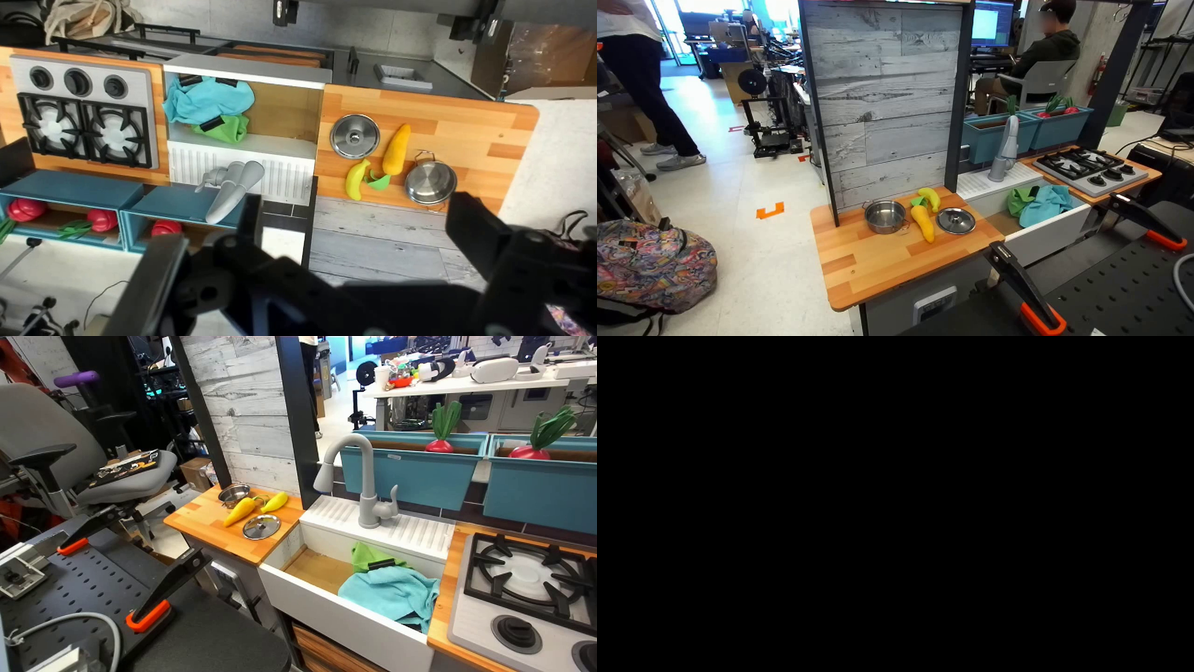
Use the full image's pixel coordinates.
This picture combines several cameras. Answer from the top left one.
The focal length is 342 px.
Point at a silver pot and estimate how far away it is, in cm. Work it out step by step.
Position in the image: (431, 181)
Endpoints: (420, 204), (441, 161)
Apparent size = √((441 - 420)² + (204 - 161)²) = 48 px
Physical size ≈ 9.2 cm
Distance = focal length · physical size / apparent size = 342 · 9.2 / 48 = 65.5 cm
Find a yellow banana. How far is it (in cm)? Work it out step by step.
Position in the image: (356, 179)
Endpoints: (351, 199), (360, 162)
Apparent size = √((360 - 351)² + (199 - 162)²) = 38 px
Physical size ≈ 8.1 cm
Distance = focal length · physical size / apparent size = 342 · 8.1 / 38 = 72.9 cm
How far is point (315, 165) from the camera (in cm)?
73.3
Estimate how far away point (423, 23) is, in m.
1.080
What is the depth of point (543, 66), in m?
1.014
